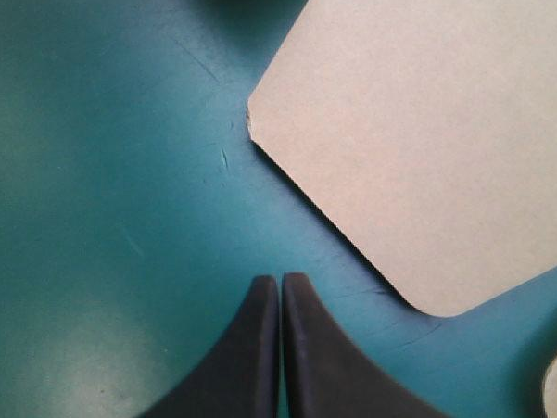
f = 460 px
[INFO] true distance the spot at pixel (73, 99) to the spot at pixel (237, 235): 99 mm
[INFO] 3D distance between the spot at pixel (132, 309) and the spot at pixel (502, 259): 158 mm
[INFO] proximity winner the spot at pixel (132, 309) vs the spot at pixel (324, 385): the spot at pixel (324, 385)
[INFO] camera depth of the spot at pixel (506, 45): 210 mm
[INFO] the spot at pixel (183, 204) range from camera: 203 mm
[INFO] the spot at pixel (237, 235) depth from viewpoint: 201 mm
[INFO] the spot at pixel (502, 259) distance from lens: 198 mm
